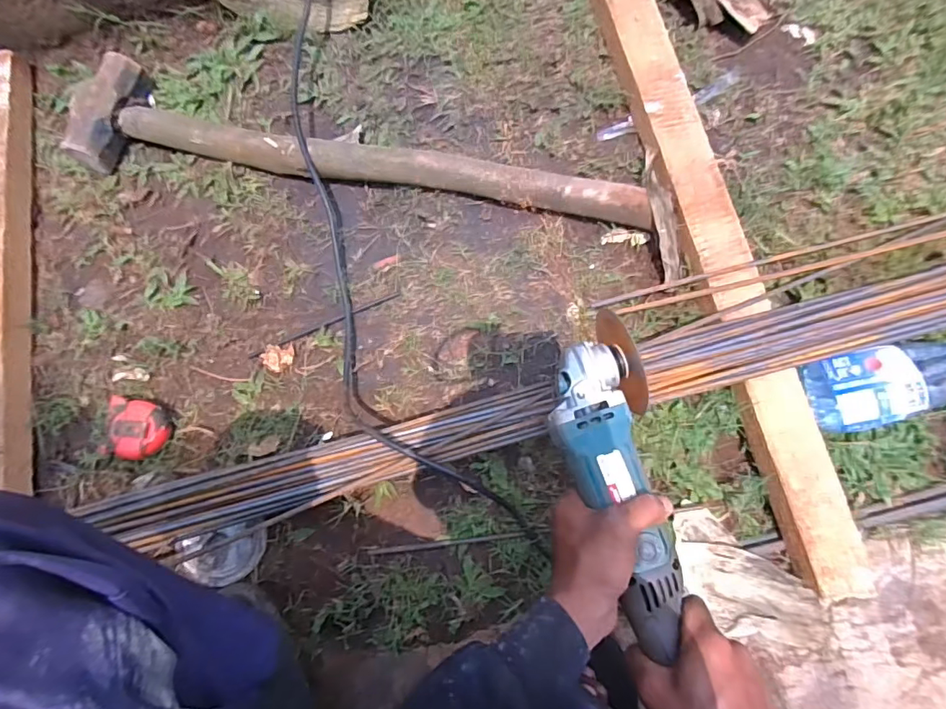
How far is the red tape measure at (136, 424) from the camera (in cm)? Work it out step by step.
Opposite edges: (138, 398), (138, 461)
Actual size ~ 6.8 cm
Size in the image = 461 - 398 = 63 px
Focal length ~ 490 px
Distance = focal length * actual size / size in the image = 490 * 6.8 / 63 = 52.9 cm
